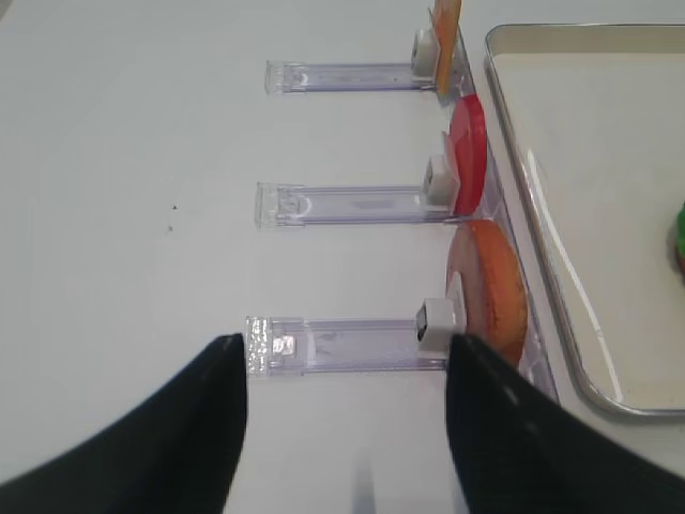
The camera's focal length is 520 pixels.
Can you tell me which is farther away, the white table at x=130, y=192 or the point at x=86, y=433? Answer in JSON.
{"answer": "white table at x=130, y=192"}
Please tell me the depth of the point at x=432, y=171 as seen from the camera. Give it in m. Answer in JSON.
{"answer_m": 0.369}
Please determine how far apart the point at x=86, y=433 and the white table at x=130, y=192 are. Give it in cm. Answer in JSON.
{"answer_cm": 18.0}
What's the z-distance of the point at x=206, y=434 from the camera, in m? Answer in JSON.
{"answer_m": 0.089}
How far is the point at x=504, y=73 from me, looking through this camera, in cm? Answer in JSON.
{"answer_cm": 49.2}
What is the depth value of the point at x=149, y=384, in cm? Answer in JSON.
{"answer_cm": 31.9}
